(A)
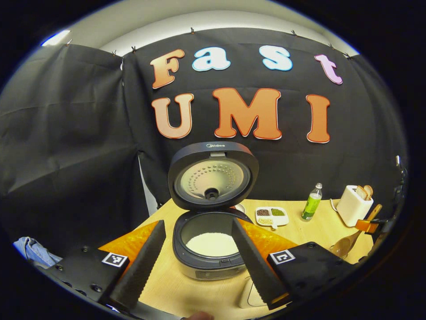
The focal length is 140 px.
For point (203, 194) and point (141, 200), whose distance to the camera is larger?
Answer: Point (141, 200).
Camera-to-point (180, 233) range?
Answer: 329 mm.
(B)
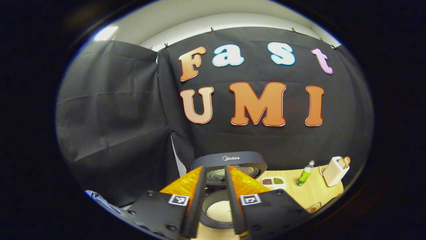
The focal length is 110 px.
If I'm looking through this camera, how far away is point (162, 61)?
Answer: 899 mm.
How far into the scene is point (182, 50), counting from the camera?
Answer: 792 mm.
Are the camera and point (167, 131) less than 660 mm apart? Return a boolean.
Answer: False
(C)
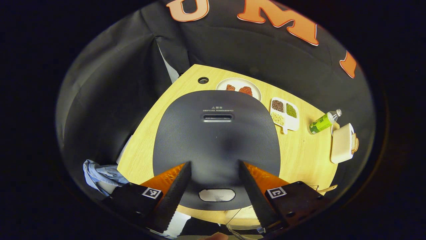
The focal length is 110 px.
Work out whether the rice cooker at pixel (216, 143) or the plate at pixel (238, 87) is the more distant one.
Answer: The plate.
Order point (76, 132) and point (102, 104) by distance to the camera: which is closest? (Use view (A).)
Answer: Point (76, 132).
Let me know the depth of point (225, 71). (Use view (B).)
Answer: 673 mm.
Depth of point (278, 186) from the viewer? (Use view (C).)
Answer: 71 mm.
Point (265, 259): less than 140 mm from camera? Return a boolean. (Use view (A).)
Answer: True
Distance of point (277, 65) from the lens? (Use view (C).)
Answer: 379 mm.
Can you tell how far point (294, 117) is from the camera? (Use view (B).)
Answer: 527 mm.
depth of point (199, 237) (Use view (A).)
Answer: 420 mm.
